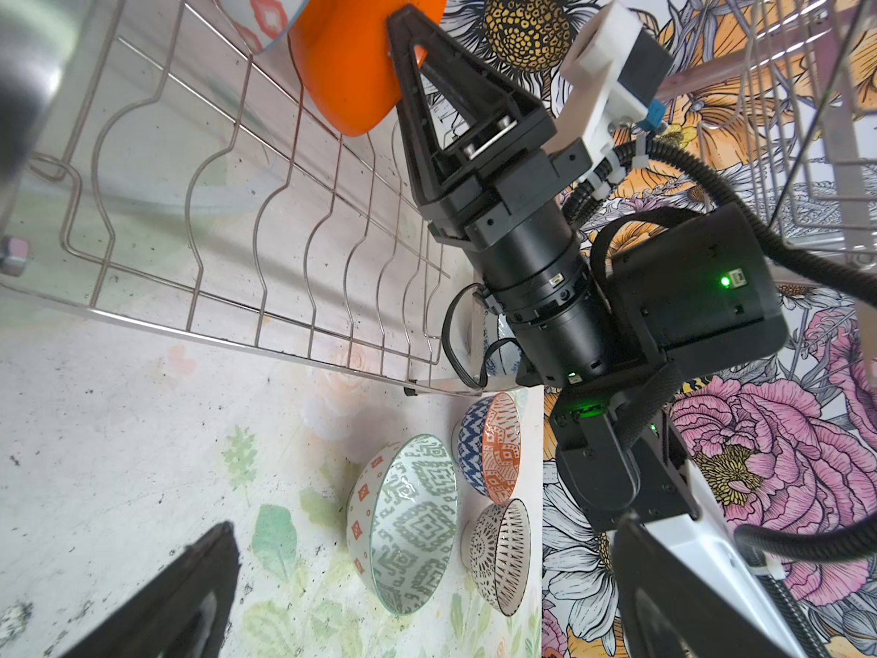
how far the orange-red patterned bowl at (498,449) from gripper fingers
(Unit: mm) 423 millimeters
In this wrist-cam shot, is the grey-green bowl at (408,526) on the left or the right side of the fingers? left
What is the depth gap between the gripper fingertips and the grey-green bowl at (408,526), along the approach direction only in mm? 172 millimeters
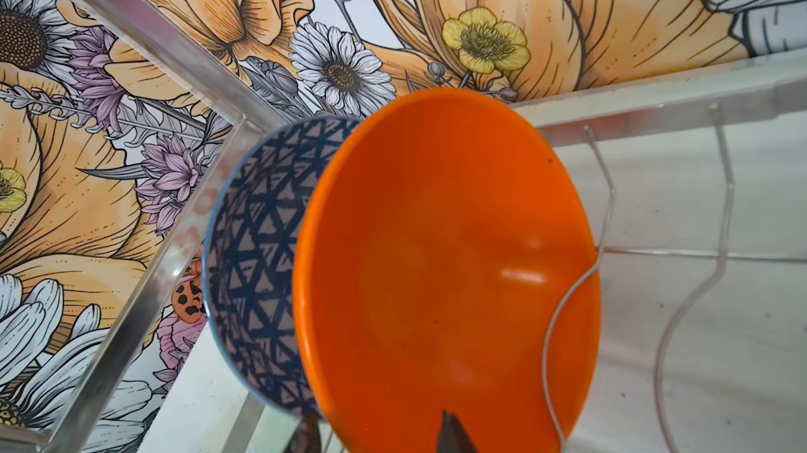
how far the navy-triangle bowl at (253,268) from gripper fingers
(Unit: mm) 69 millimeters
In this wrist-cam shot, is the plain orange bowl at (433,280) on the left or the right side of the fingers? right
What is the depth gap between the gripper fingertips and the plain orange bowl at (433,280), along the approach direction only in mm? 47 millimeters
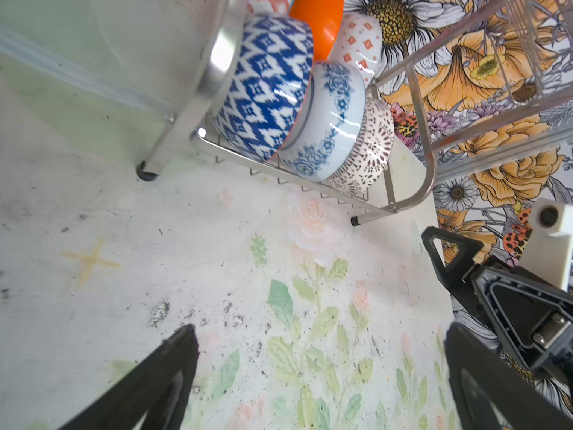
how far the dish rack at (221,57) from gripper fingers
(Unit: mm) 141 millimeters
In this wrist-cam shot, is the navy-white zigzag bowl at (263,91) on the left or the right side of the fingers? left
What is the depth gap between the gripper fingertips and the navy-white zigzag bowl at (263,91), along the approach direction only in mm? 121 millimeters
